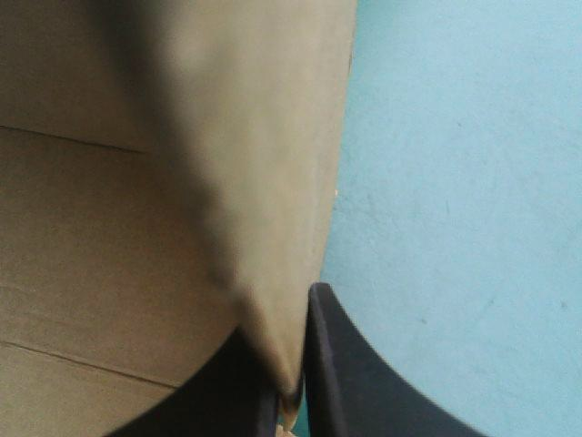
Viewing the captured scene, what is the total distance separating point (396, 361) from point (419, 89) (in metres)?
0.159

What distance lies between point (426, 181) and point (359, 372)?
19.4 centimetres

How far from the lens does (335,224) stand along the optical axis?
0.247m

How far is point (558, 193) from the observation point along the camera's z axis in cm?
25.4

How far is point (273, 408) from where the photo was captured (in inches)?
2.70

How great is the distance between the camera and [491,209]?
0.250 meters

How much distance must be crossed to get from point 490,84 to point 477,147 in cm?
4.5

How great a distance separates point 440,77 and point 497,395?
0.180 m

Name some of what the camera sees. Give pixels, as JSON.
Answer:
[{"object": "brown board", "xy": [182, 182]}]

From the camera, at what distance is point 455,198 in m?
0.252

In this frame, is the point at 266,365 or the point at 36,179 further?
the point at 36,179

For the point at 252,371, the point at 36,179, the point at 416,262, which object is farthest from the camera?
the point at 416,262

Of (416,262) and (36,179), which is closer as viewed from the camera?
(36,179)

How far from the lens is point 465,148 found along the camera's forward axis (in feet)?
0.863

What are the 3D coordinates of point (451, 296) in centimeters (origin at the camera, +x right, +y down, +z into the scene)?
(8.4, 5.1, 23.4)

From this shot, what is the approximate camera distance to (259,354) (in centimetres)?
8.2

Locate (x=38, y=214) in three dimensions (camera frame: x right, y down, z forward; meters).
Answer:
(-0.105, 0.007, 0.191)

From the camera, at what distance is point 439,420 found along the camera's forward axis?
0.209 ft
